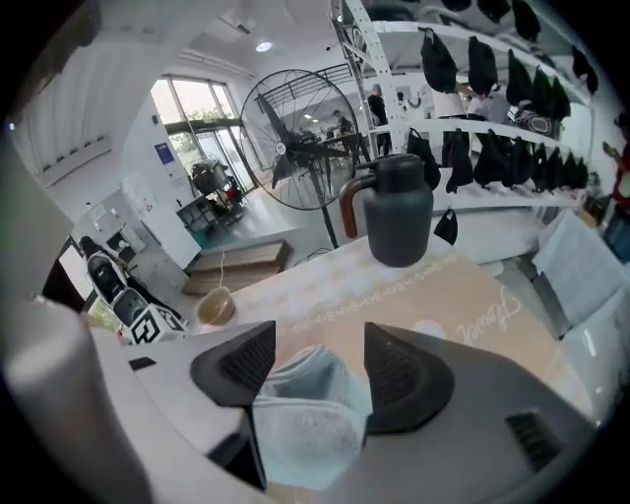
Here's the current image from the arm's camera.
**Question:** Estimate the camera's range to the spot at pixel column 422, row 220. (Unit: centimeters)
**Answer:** 23.4 cm

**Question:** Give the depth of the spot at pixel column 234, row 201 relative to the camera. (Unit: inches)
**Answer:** 137.8 in

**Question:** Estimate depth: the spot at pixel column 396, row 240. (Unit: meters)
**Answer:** 0.270 m

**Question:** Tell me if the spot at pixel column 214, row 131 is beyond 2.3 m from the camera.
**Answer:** Yep

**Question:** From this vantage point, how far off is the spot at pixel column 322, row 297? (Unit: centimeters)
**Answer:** 31.8 cm

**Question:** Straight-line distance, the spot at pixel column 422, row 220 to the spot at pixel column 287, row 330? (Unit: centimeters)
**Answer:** 33.7 cm

